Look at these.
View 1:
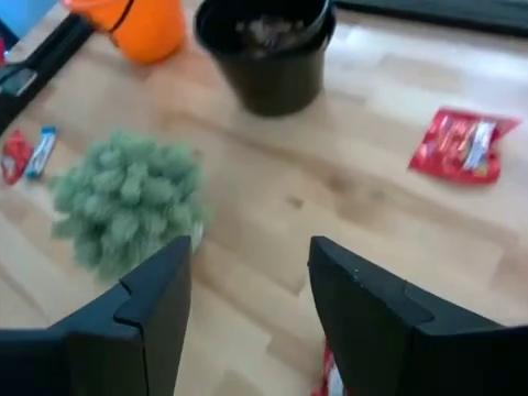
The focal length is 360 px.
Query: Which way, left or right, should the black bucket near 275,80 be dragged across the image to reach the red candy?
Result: Right
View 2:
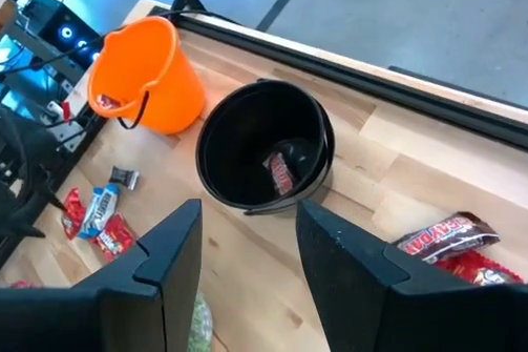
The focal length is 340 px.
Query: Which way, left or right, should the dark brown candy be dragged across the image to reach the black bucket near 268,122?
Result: Left
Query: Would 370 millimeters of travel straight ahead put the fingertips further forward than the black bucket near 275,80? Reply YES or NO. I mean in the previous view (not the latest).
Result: YES
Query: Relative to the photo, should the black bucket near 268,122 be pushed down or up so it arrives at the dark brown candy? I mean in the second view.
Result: Down
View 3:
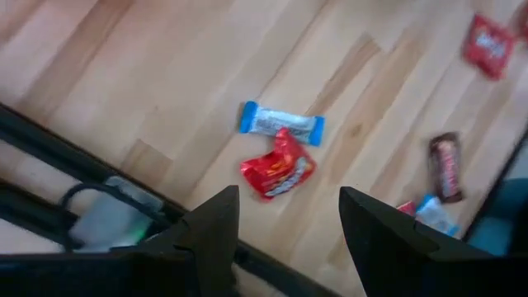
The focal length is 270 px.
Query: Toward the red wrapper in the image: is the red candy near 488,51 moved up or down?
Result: Down
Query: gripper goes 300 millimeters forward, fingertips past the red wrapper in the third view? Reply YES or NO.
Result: YES
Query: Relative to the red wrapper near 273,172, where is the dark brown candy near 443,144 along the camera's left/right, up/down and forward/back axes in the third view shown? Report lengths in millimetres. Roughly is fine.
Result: Right: 226 millimeters; up: 30 millimeters; forward: 76 millimeters
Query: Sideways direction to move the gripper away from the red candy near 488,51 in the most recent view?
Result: Left
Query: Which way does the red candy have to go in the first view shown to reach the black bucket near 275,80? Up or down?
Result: Up
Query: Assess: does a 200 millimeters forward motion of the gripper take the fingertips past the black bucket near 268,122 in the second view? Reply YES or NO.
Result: NO
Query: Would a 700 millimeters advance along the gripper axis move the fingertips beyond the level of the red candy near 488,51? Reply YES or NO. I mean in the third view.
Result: YES
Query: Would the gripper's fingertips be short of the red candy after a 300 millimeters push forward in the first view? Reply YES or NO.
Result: NO
